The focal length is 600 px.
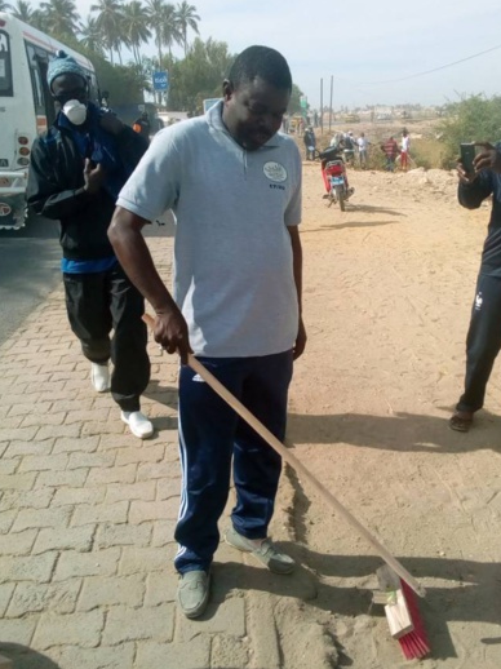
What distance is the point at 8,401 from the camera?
4.33m

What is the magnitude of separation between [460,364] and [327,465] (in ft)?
6.38

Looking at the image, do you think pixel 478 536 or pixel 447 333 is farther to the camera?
pixel 447 333

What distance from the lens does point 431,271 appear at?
7.86 meters

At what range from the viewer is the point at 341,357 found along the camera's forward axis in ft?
17.0

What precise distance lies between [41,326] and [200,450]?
4050 mm

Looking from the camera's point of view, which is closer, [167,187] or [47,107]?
[167,187]

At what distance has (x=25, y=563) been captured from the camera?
2750 mm

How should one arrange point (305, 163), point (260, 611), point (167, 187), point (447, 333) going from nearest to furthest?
point (167, 187) < point (260, 611) < point (447, 333) < point (305, 163)

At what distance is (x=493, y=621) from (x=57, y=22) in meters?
71.6

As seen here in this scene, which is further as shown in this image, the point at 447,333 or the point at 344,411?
the point at 447,333

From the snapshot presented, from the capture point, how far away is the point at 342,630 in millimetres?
2470

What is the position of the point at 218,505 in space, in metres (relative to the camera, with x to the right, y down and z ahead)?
(-0.13, 0.70, 2.52)

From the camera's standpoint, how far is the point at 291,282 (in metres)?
2.37

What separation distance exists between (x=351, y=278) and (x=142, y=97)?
47.8 metres

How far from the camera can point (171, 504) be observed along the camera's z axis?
315cm

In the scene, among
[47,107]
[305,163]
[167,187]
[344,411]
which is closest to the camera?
[167,187]

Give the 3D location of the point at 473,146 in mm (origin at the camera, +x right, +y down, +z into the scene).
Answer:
(1276, -1076, 3363)

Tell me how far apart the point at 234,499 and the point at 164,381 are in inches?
63.3

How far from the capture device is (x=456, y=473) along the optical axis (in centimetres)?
350

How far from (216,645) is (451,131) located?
1067 inches

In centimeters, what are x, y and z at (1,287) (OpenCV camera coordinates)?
(-297, -57, 734)

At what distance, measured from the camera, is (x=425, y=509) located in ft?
10.5
